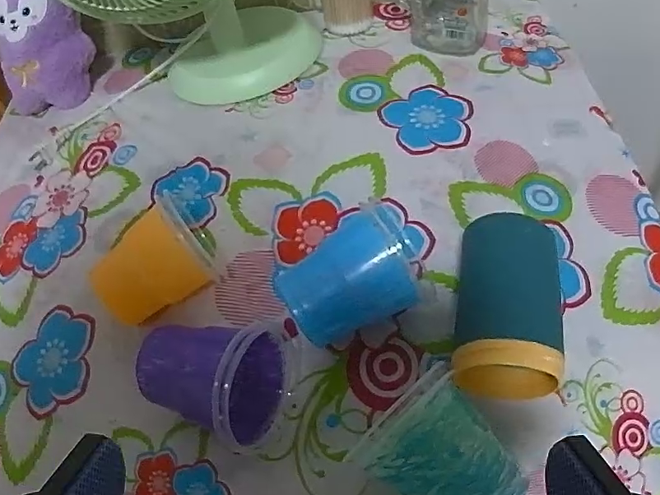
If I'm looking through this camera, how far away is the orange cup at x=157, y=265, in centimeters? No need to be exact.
32

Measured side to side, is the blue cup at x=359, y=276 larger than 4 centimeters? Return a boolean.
True

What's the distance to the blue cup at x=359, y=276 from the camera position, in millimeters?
292

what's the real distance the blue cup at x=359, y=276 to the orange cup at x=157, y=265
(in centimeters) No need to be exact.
13

